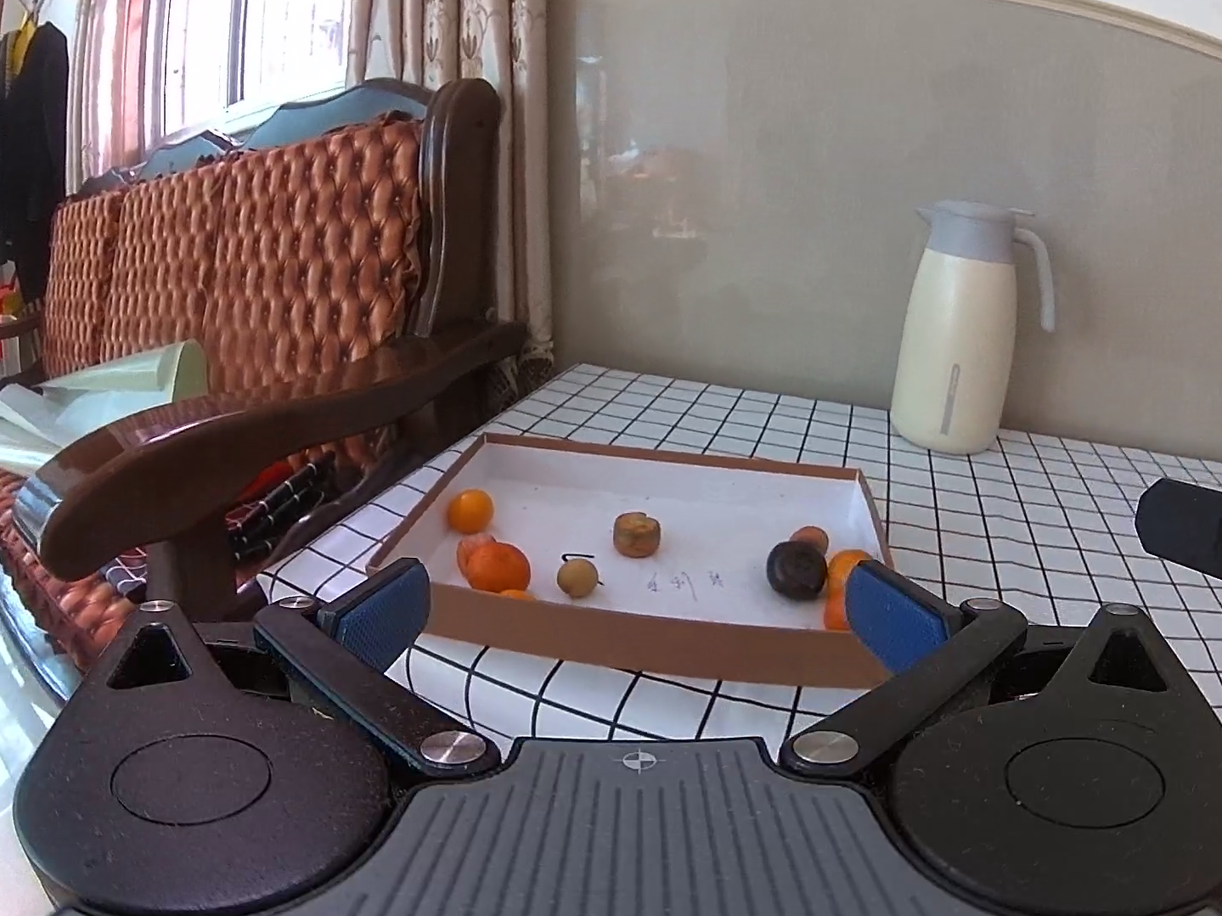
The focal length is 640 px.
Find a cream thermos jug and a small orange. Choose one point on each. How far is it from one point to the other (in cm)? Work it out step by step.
Cream thermos jug: pixel (954, 367), depth ≈ 61.2 cm
Small orange: pixel (496, 566), depth ≈ 39.8 cm
Difference across the image ≈ 45.0 cm
Depth difference = 61.2 − 39.8 = 21.4 cm
Straight-line distance = √(difference across the image² + depth difference²) = √(45.0² + 21.4²) = 49.8 cm
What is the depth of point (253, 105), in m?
1.118
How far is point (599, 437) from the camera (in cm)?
67.3
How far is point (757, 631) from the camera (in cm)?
33.1
